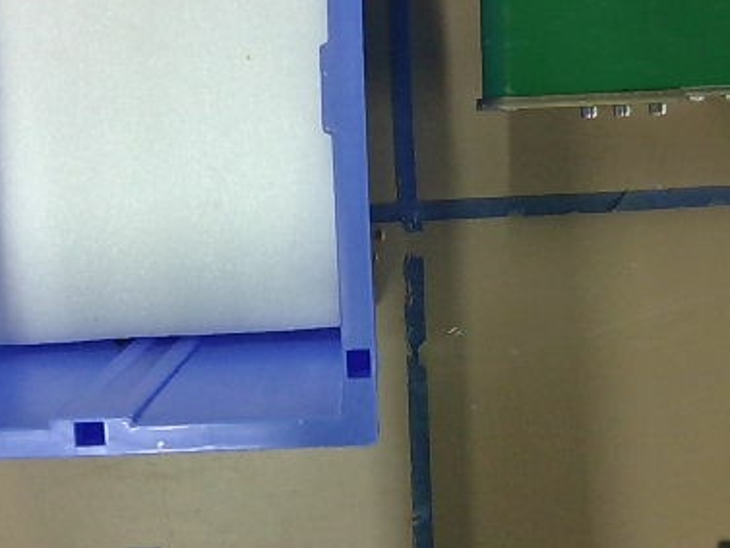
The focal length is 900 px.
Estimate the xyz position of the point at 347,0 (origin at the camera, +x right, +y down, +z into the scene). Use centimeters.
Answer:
(-0.6, -9.1, 29.5)

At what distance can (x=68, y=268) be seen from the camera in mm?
407

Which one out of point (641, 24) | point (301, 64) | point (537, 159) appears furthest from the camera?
point (537, 159)

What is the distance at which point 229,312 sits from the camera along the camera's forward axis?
1.346 feet

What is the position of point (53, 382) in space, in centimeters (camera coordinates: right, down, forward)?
(-12.6, 4.4, 36.5)

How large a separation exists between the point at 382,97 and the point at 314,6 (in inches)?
2.29

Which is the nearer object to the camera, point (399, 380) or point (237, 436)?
point (237, 436)

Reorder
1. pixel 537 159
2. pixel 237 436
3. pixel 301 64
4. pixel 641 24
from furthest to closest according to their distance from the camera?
pixel 537 159 → pixel 301 64 → pixel 641 24 → pixel 237 436

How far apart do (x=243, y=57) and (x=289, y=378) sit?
14.6 cm

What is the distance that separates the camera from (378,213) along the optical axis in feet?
1.436

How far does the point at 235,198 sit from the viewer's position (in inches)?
15.94

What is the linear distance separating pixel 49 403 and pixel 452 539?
0.221 m

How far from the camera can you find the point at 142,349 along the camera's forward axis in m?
0.405

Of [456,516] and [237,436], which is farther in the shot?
[456,516]

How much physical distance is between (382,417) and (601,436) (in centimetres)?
11.0

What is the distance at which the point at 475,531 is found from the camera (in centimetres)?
46.0

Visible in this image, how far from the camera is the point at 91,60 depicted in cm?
39.7

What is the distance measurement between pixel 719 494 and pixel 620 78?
0.227m

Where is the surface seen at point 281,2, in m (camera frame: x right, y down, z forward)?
(-0.037, -0.120, 0.394)

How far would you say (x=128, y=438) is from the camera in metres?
0.312

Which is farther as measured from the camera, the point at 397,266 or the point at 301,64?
the point at 397,266

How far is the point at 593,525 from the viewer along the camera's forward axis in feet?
1.505

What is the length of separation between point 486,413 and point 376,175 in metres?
0.131
